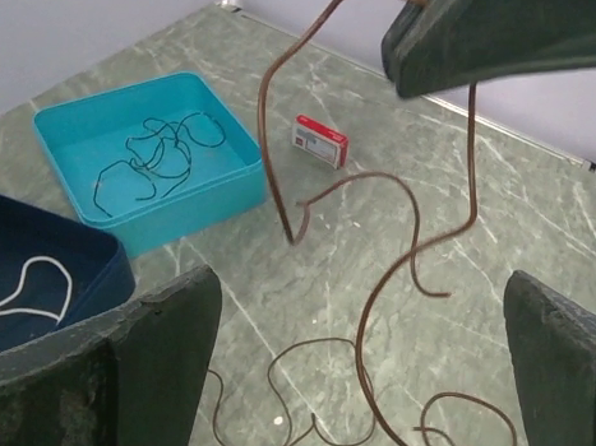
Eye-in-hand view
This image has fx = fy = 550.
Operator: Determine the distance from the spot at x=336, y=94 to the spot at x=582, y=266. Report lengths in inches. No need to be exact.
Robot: 15 in.
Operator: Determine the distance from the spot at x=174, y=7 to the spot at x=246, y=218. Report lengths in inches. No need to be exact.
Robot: 16 in.
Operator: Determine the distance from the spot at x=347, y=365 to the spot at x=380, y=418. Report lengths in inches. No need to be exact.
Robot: 2 in.
